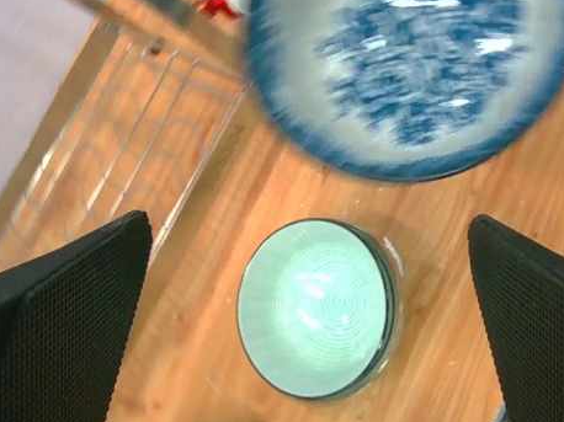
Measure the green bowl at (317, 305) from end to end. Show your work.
Actual size ≈ 11.1 cm
Edge pixels: (318, 219), (318, 399)
Size in the image = 399 − 219 = 180 px
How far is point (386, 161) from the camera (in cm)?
19.2
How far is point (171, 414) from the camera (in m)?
0.465
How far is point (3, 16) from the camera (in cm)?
69.2
